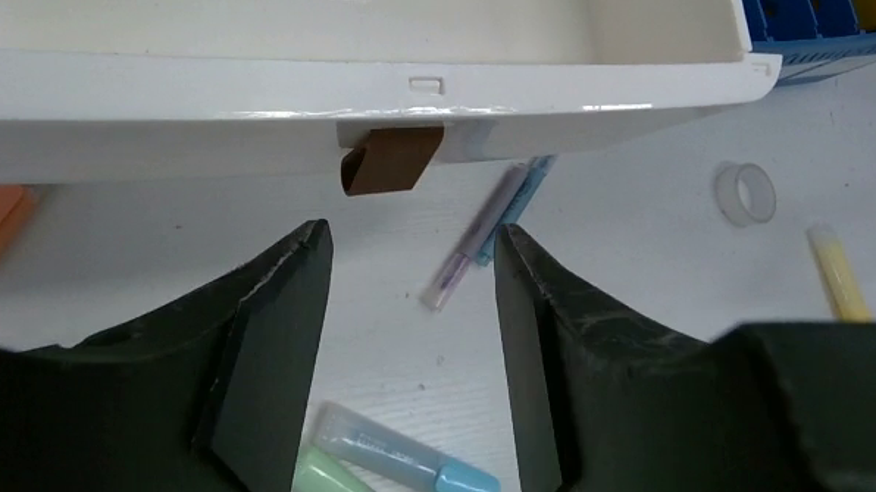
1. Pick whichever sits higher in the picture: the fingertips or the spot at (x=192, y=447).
In the picture, the fingertips appear higher than the spot at (x=192, y=447).
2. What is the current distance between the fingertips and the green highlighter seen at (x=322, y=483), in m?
The green highlighter seen at (x=322, y=483) sits 0.219 m from the gripper's fingertips.
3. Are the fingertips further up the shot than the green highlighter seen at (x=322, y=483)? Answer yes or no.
Yes.
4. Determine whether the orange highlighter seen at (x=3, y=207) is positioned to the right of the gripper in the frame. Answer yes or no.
no
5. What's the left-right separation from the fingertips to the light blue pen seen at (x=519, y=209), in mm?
Measured left/right from the fingertips, the light blue pen seen at (x=519, y=209) sits 64 mm right.
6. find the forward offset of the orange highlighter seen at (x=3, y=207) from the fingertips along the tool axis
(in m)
The forward distance from the fingertips along the gripper's pointing direction to the orange highlighter seen at (x=3, y=207) is 0.076 m.
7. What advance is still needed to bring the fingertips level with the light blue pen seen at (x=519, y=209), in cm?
Measured along the approach axis, the fingertips are short of the light blue pen seen at (x=519, y=209) by 14.8 cm.
